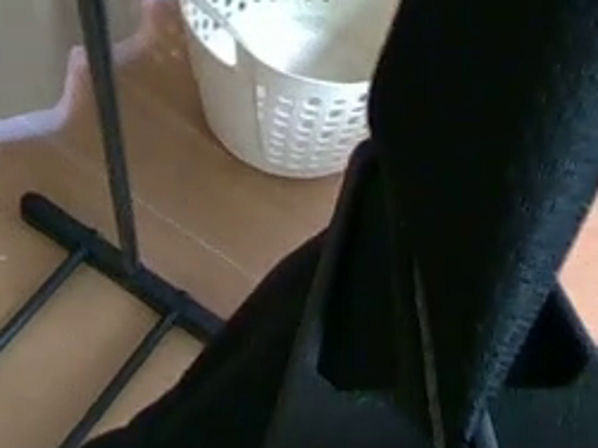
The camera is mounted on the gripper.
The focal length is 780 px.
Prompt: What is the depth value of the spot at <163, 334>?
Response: It's roughly 115.4 centimeters from the lens.

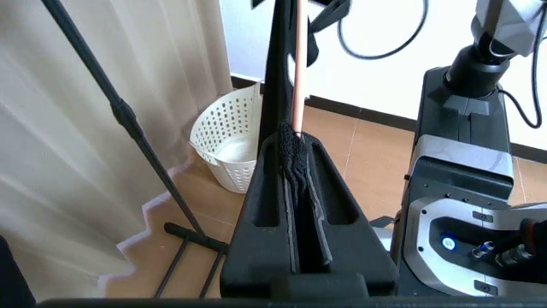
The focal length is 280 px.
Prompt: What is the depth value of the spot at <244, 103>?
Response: It's roughly 134.4 centimeters from the lens.

